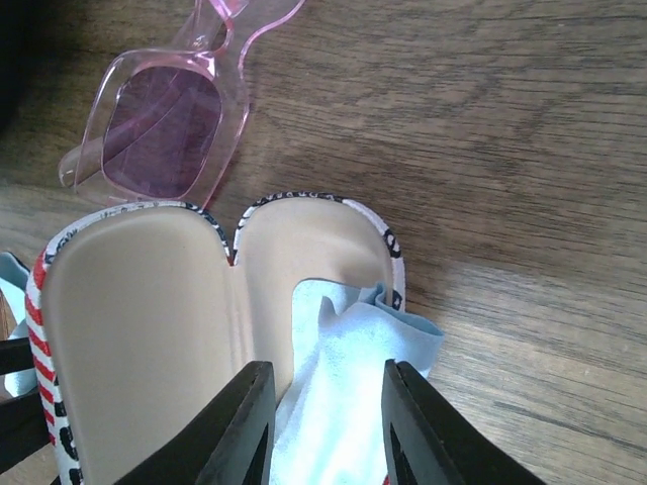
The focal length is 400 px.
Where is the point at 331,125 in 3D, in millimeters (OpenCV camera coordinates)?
(3, -38, 129)

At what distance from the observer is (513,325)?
0.392 feet

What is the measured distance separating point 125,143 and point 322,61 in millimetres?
76

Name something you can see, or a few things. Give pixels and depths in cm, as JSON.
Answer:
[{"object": "folded blue cloth", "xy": [339, 350], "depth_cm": 11.2}, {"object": "striped case", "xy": [130, 333], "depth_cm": 11.6}]

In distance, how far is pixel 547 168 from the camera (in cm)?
10.6

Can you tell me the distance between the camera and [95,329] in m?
0.106

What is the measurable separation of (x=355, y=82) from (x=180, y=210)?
2.64 inches

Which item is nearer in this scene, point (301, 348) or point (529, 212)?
point (529, 212)

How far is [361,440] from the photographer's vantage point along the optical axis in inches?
4.76

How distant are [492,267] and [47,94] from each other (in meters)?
0.206

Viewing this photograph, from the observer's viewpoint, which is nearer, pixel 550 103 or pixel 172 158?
pixel 550 103

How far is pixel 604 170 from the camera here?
101 millimetres

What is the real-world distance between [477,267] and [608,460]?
0.069 metres

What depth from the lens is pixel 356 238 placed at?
117 mm

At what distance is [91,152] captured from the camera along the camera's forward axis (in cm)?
12.9

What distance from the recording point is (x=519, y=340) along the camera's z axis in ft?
0.393

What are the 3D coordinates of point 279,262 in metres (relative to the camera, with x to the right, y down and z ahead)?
(-0.015, 0.007, 0.138)
